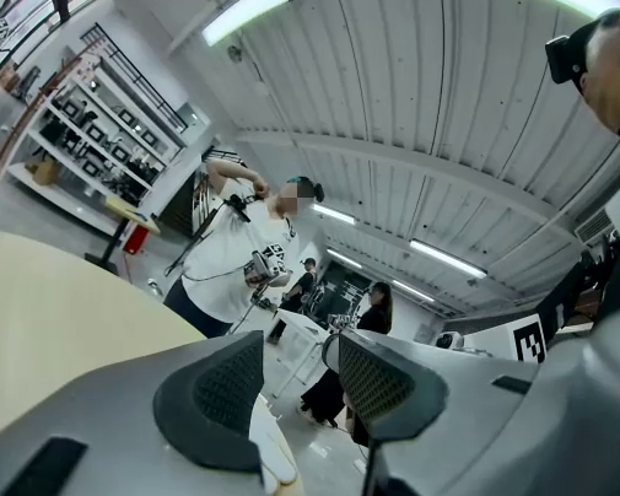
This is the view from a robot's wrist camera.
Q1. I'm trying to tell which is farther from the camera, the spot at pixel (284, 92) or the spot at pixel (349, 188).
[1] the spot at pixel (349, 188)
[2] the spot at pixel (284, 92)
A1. [1]

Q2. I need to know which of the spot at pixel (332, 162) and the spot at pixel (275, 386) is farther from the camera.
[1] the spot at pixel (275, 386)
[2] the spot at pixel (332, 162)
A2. [2]

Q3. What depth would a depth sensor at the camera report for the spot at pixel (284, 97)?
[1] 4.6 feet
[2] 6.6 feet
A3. [2]

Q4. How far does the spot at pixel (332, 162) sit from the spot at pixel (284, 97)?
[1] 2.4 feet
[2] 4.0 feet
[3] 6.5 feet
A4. [2]

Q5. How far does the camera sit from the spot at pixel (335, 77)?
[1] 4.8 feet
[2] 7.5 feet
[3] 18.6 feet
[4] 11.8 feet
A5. [1]

